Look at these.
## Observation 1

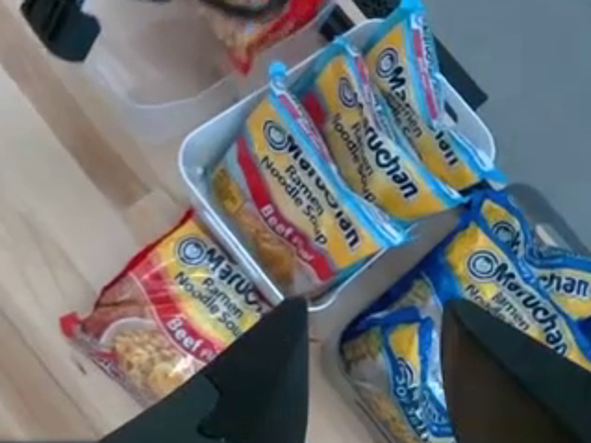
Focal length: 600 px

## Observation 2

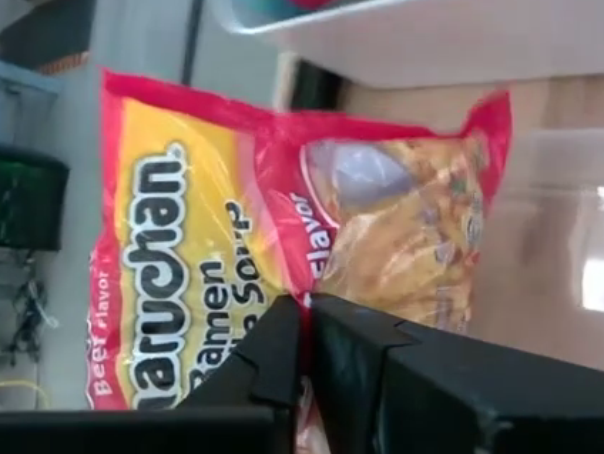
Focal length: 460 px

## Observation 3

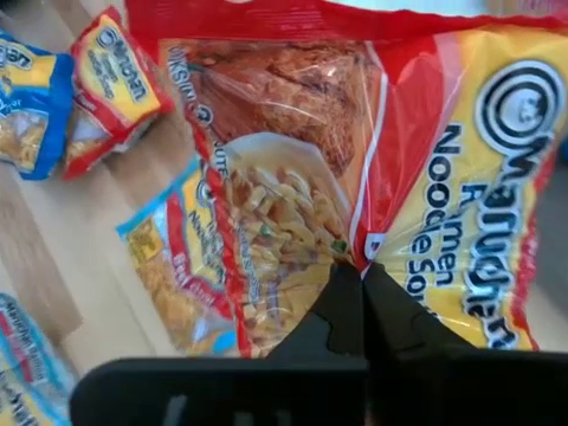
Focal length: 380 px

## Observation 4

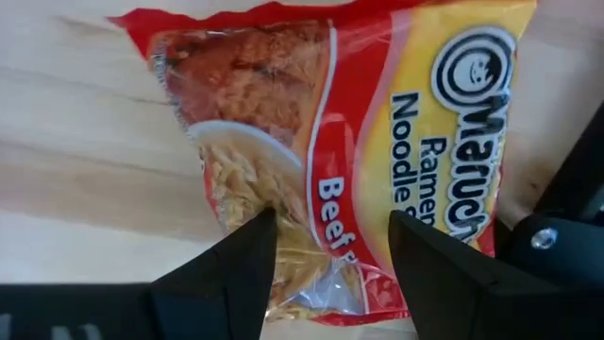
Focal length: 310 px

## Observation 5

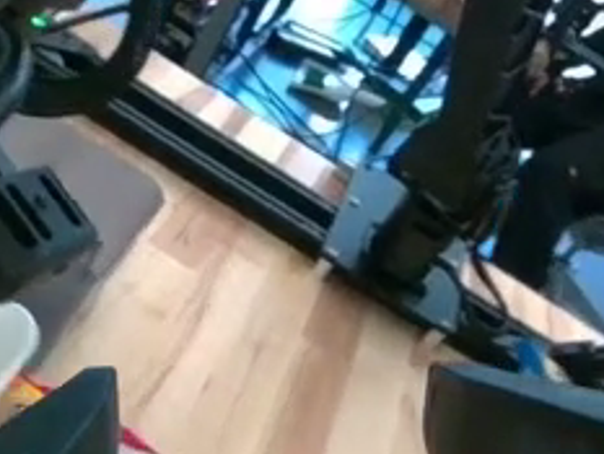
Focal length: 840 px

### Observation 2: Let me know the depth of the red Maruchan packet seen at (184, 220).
4.5 inches.

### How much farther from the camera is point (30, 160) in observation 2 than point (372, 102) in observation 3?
73.8 inches.

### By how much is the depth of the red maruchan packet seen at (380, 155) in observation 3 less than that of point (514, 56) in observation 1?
56.4 inches.

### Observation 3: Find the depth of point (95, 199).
14.9 inches.

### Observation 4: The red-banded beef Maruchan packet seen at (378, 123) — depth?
3.7 inches.

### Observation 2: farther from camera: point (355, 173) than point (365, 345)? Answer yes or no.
Yes.

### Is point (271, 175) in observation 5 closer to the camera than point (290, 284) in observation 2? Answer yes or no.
No.

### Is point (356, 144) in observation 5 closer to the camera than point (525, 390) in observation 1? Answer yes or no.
No.

